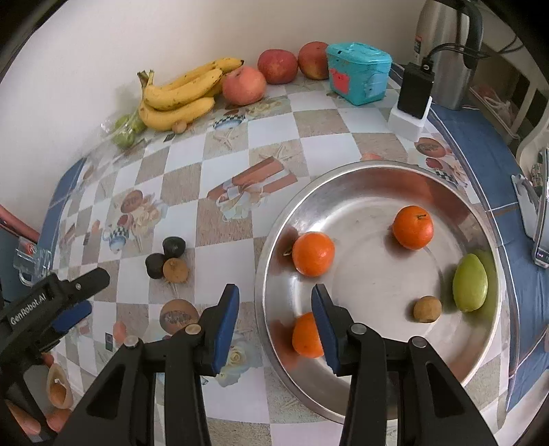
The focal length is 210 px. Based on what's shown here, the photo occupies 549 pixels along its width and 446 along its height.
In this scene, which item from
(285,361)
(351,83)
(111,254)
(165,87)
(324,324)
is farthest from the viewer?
(165,87)

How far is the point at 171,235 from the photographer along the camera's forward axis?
9.03 inches

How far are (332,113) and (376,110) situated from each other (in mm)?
71

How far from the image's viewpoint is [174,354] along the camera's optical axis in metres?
0.060

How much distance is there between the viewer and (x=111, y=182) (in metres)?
0.306

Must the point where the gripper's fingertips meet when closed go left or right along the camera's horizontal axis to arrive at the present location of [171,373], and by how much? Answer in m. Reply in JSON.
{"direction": "left", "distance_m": 0.034}

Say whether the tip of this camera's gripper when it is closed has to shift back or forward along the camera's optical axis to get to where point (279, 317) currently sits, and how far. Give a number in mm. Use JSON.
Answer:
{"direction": "forward", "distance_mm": 27}

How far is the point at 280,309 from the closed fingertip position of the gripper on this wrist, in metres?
0.039

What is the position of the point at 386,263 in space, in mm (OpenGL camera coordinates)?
(103, -25, -172)

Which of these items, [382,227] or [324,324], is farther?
[382,227]

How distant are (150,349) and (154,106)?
392 millimetres

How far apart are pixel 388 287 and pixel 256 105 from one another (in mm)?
315

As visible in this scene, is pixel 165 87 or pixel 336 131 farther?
pixel 165 87

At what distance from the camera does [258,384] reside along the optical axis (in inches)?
6.03

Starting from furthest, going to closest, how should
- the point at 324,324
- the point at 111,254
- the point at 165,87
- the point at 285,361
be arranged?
the point at 165,87 → the point at 111,254 → the point at 285,361 → the point at 324,324

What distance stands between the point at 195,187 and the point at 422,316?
281mm

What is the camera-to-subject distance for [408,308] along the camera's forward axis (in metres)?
0.152

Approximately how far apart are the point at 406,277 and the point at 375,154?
5.71 inches

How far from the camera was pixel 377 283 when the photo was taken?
0.168 m

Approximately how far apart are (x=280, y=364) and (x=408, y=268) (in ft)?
0.455

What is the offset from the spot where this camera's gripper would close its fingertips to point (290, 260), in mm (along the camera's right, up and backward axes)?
(13, 16, -48)

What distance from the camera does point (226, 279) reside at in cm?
19.6

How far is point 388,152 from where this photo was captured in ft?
0.701

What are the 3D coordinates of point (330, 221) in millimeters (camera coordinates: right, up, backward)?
(54, 14, -193)

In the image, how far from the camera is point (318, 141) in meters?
0.235

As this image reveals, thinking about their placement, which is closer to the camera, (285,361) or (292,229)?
(285,361)

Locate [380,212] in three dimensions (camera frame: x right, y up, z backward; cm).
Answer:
(10.5, 2.3, -18.8)
